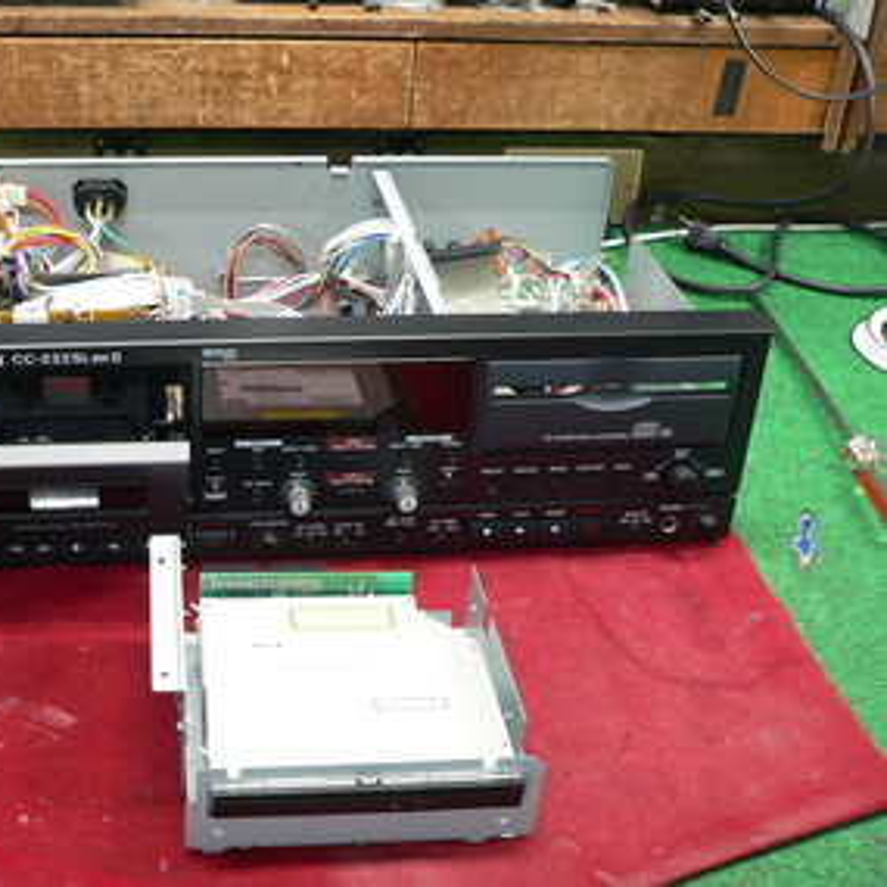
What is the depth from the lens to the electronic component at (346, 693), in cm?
64.2
